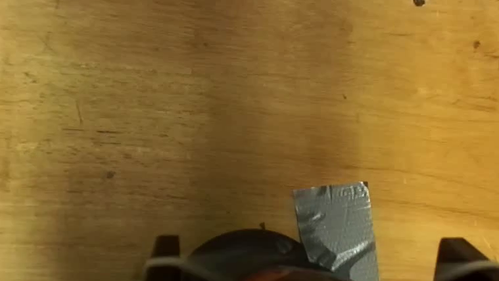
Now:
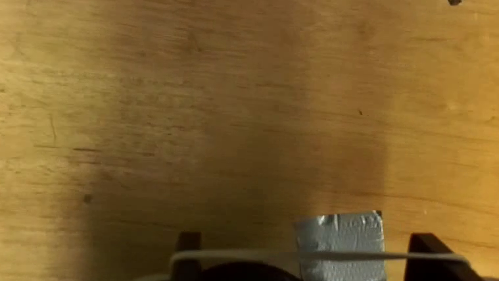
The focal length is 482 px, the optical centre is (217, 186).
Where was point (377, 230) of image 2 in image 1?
[364, 199]
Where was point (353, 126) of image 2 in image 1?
[339, 109]
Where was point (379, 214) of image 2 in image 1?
[365, 185]
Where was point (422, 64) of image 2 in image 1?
[394, 55]
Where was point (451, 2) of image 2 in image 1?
[416, 3]
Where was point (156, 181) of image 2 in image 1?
[170, 158]
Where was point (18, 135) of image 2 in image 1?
[48, 119]
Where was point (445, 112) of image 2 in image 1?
[417, 96]
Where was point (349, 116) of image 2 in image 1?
[335, 100]
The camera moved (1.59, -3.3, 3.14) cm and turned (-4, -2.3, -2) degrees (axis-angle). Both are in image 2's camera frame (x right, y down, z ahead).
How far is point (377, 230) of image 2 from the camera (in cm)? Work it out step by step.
Match in image 1: (364, 199)
Lens distortion: small
Corrected for the turn = (364, 199) rotated by (4, 2.3, 2) degrees = (385, 171)
Parallax in y = 171 - 230 = -59 px
Pixels from centre = 171 - 186 = -15 px
Depth = (focal length * move down - pixels from centre * move ahead) / parallax = (482 * (-3.3) - (-15) * 3.14) / (-59) = (-1590.6 - (-47.1)) / (-59) = -1543.5 / (-59) = 26.2 cm
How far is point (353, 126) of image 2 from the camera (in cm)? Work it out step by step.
Match in image 1: (339, 109)
Lens distortion: small
Corrected for the turn = (339, 109) rotated by (4, 2.3, 2) degrees = (365, 78)
Parallax in y = 78 - 126 = -48 px
Pixels from centre = 78 - 186 = -108 px
Depth = (focal length * move down - pixels from centre * move ahead) / parallax = (482 * (-3.3) - (-108) * 3.14) / (-48) = (-1590.6 - (-339.12)) / (-48) = -1251.48 / (-48) = 26.1 cm
